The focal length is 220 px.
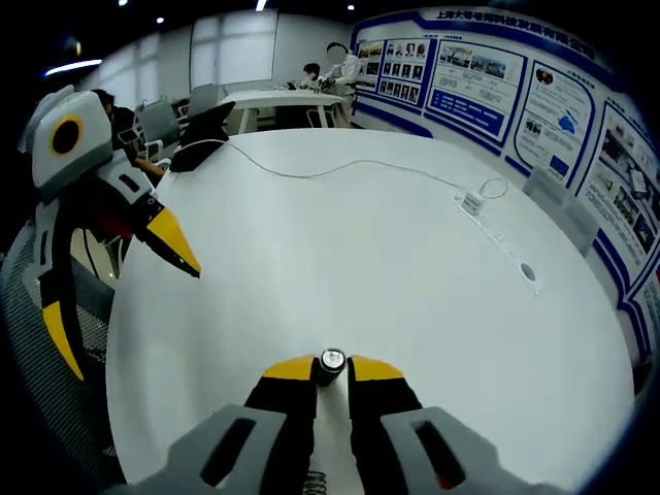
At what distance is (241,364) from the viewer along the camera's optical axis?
14.7cm

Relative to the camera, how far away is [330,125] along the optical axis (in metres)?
2.117

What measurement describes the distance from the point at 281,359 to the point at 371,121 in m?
3.985

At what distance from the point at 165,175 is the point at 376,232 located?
0.459 m

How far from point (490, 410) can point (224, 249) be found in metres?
0.332

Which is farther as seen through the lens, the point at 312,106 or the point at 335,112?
the point at 335,112

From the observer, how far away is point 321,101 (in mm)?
1674

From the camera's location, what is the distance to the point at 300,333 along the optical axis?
0.571ft

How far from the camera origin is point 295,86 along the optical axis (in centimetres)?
247.1

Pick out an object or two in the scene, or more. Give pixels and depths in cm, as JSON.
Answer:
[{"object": "white power strip", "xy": [496, 237], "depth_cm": 32.1}]

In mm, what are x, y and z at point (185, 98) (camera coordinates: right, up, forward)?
(-2714, 2857, 2478)

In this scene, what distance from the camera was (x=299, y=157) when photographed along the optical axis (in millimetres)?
431

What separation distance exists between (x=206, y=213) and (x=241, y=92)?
3.233 m

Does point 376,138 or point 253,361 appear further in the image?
point 376,138

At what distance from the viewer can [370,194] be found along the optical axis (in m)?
0.347

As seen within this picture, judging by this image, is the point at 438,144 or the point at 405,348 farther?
the point at 438,144

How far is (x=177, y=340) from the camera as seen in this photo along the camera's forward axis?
0.481 feet

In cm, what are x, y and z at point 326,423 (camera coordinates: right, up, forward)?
(-0.5, -12.2, 12.4)
